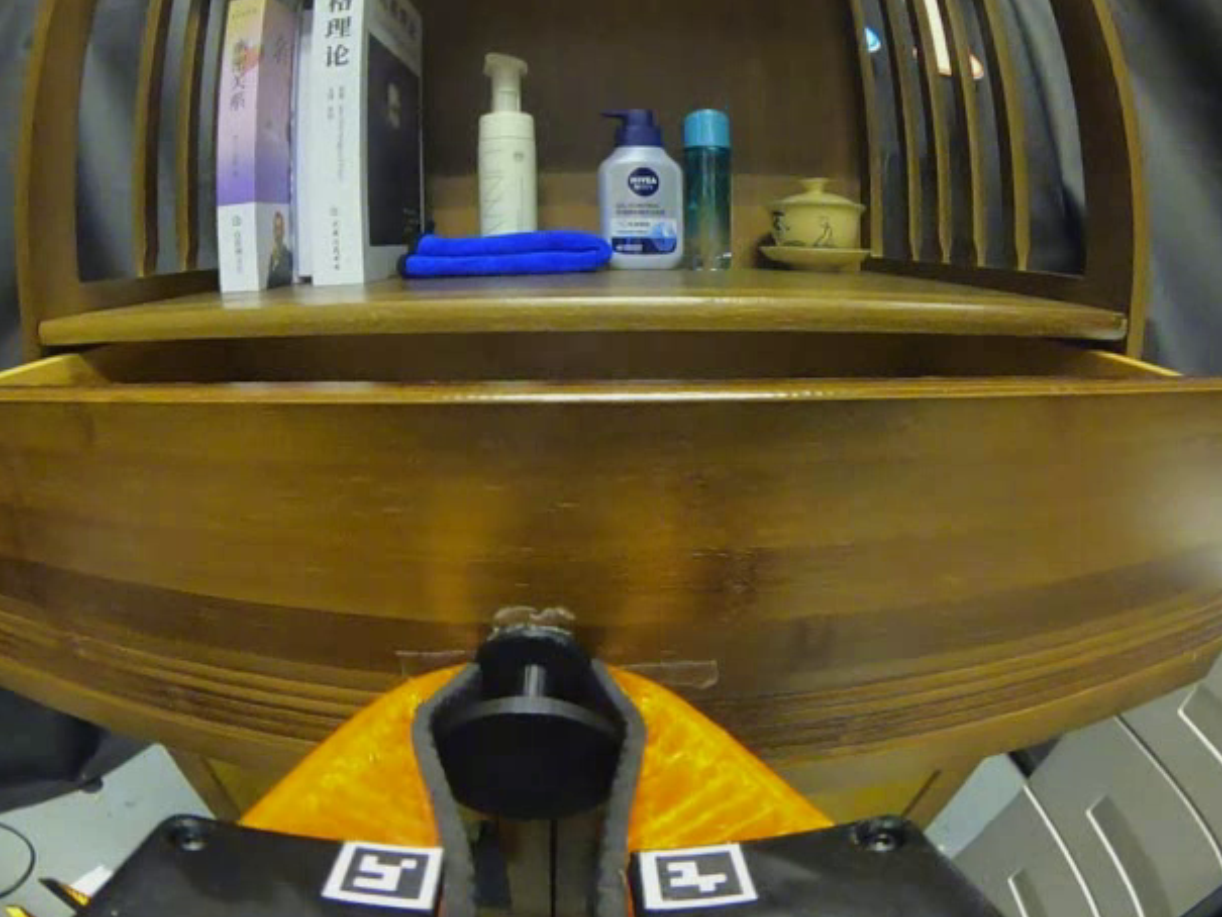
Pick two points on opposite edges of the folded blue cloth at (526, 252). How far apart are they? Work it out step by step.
Real size ≈ 13.2 cm
Edges: (406, 257), (610, 250)
Apparent size = √((610 - 406)² + (257 - 250)²) = 204 px
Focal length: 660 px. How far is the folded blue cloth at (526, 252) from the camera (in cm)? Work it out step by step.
Distance from the camera = focal length × real size / apparent size = 660 × 13.2 / 204 = 42.7 cm
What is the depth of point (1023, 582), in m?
0.138
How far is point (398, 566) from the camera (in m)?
0.144
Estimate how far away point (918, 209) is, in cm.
44.1
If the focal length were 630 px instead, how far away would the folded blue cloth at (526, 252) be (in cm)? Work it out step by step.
Distance from the camera = focal length × real size / apparent size = 630 × 13.2 / 204 = 40.8 cm
